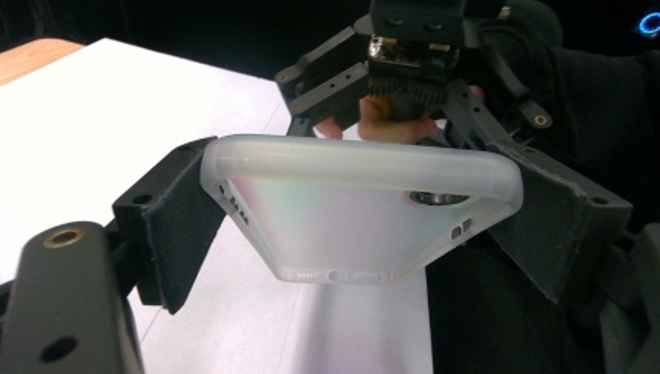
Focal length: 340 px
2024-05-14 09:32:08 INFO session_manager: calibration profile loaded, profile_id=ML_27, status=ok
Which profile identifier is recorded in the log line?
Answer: ML_27
Estimate the distance that separates the surface at (x=285, y=147) and the surface at (x=318, y=290). I need it in mm.
Answer: 220 mm.
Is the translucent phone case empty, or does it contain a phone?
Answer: The translucent phone case appears to be empty.
Seen from the camera, which is farther off, the surface at (x=318, y=290) or the case near (x=358, y=211)?
Answer: The surface at (x=318, y=290).
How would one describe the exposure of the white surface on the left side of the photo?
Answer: Very bright and overexposed
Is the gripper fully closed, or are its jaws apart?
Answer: The gripper is open, with its jaws apart.
